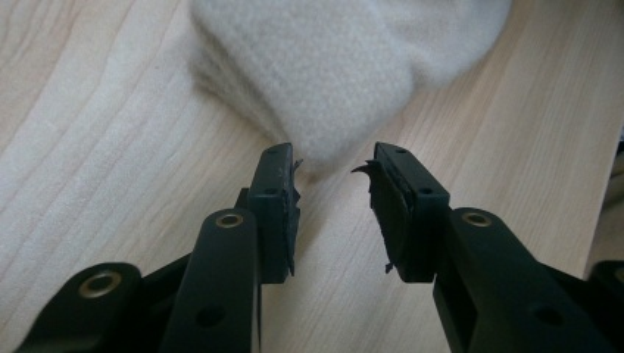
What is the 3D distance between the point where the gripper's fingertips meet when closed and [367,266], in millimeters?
39

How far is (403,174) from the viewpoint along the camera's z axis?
0.277 feet

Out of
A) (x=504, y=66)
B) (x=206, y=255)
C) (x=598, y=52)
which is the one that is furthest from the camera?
(x=598, y=52)

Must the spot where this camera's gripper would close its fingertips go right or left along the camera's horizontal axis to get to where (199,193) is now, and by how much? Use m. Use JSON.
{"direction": "left", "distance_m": 0.053}

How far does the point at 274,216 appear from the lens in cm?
7.8

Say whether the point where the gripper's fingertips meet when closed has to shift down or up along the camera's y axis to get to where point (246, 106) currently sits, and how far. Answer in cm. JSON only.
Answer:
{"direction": "up", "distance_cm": 3.4}

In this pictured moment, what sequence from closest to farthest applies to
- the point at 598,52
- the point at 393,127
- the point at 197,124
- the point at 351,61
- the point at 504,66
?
the point at 351,61 → the point at 197,124 → the point at 393,127 → the point at 504,66 → the point at 598,52

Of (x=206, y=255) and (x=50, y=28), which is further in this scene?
(x=50, y=28)

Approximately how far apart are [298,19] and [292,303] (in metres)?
0.101

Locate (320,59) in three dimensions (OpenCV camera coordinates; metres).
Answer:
(0.003, -0.038, 0.103)

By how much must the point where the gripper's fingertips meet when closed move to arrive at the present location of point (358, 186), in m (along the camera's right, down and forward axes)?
(0.010, -0.002, 0.026)

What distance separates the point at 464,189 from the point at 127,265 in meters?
0.142

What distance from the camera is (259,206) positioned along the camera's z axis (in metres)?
0.077

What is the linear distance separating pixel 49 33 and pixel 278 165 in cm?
11.1

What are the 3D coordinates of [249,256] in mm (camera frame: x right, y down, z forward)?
(-12, 16, 63)

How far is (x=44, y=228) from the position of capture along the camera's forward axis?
0.109 metres

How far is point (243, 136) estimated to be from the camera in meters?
0.131

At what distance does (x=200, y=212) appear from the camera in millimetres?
120

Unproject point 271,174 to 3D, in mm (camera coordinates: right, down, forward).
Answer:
(-10, 0, 86)

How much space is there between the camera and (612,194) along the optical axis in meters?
0.225

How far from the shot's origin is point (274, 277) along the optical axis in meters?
0.082

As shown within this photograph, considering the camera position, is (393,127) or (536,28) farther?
(536,28)

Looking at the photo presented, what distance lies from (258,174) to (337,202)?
2.21 inches

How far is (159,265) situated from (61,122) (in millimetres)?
65

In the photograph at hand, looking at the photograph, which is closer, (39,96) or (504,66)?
(39,96)

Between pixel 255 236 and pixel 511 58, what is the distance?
184 mm

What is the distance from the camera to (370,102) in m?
0.111
